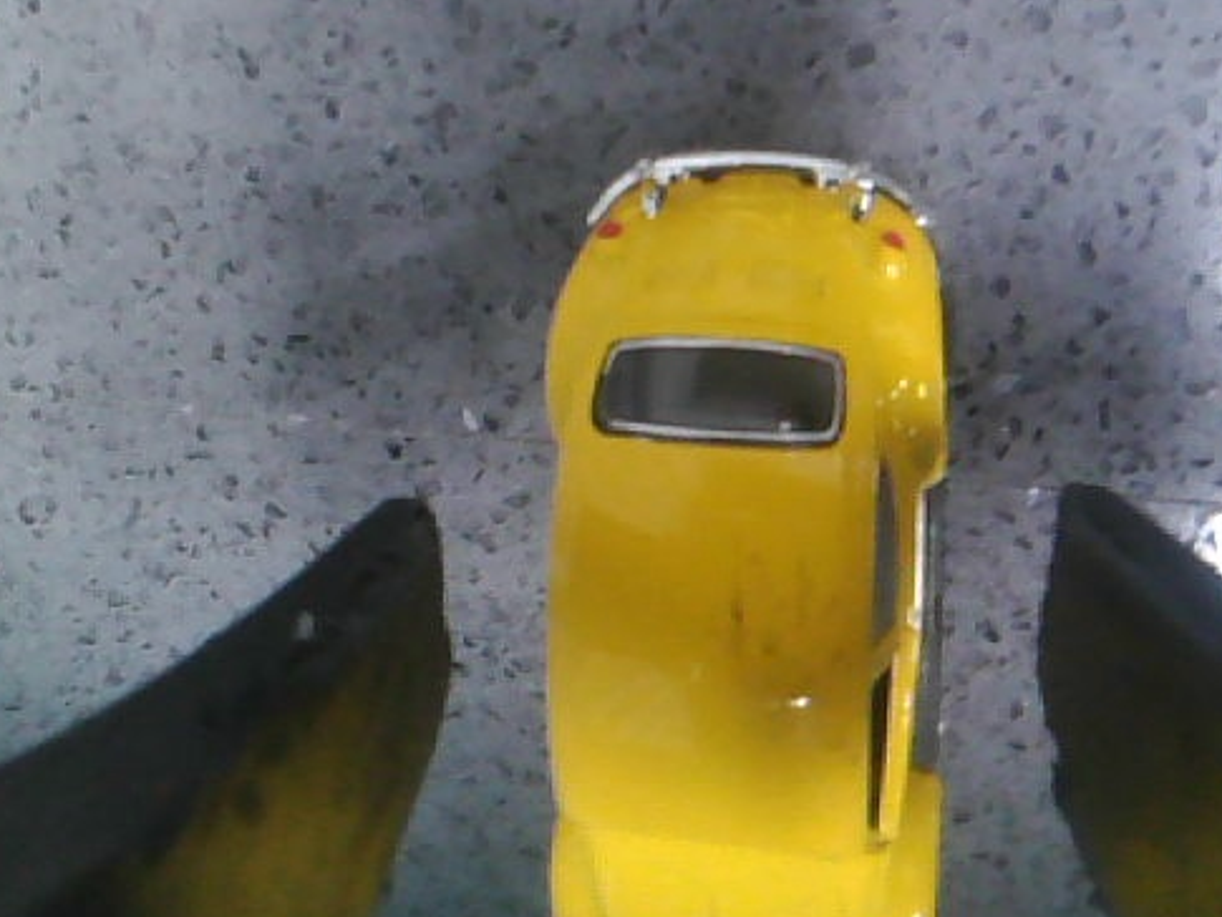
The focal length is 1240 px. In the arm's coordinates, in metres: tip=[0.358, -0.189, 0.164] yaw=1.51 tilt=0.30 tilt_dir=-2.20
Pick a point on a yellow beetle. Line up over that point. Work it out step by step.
Yellow beetle: pixel (744, 364)
Spot straight below the gripper: (741, 616)
Error right in the image ≈ -0.003 m
Error up in the image ≈ 0.023 m
Image right, in the arm's axes = (cos(yaw), sin(yaw)) = (cos(1.51), sin(1.51)) = (0.061, 0.998)
Image up, in the arm's axes = (-sin(yaw), cos(yaw)) = (-0.998, 0.061)
Move = error right × image right + error up × image up = -0.003 × (0.061, 0.998) + 0.023 × (-0.998, 0.061) = (-0.023, -0.002) m
Goal = tip + move = (0.358, -0.189) + (-0.023, -0.002) = (0.335, -0.191) m
Length of the move = √((-0.023)² + (-0.002)²) = 0.023 m
Already lined up (within 0.02 m)? 0.023 ≥ 0.02, so no
